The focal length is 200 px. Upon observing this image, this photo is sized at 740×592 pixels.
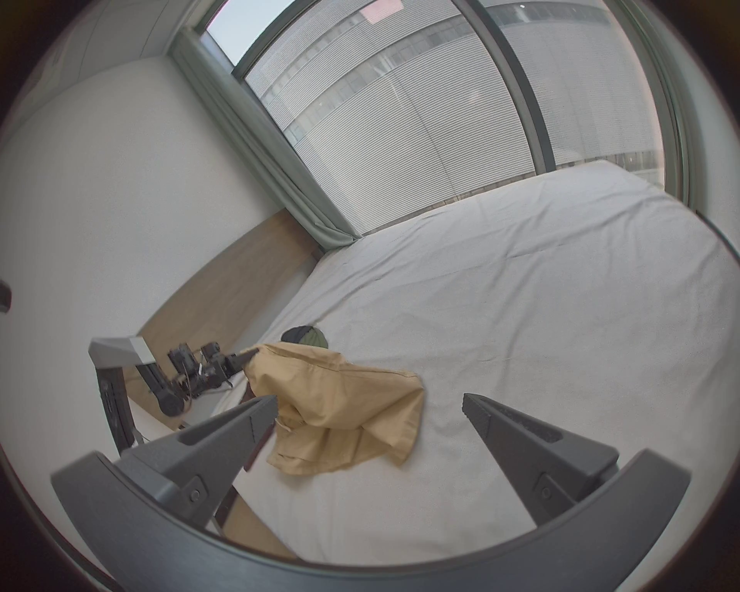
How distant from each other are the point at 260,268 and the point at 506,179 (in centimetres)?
158.3

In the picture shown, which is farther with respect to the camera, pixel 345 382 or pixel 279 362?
pixel 279 362

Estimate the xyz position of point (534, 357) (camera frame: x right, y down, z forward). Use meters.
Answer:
(0.285, 0.107, 0.274)

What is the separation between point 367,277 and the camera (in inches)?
33.22

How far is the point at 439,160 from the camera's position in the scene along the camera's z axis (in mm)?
1011

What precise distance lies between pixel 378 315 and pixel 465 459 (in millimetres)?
445

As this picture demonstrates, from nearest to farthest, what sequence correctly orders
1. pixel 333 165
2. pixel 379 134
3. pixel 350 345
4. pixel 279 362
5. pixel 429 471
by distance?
pixel 429 471
pixel 279 362
pixel 350 345
pixel 379 134
pixel 333 165

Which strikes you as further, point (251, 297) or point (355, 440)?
point (251, 297)

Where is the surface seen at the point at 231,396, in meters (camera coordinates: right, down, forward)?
(-0.601, 0.437, 0.702)

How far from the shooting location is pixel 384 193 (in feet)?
4.126

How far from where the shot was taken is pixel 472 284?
1.616 ft

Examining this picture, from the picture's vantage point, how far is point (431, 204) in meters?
1.199

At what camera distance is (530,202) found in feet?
2.006

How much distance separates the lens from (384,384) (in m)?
0.324

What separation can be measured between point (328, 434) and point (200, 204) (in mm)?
1340

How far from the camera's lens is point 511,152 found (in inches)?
32.73

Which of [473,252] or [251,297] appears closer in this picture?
[473,252]

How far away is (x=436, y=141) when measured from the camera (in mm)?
945

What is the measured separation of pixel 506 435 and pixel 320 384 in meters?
0.382

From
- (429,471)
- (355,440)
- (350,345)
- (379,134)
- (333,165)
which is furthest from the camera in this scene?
(333,165)

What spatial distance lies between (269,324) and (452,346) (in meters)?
1.045

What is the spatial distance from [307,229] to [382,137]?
789 mm

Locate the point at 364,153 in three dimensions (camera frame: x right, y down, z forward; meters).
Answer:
(-0.030, -0.911, 1.115)
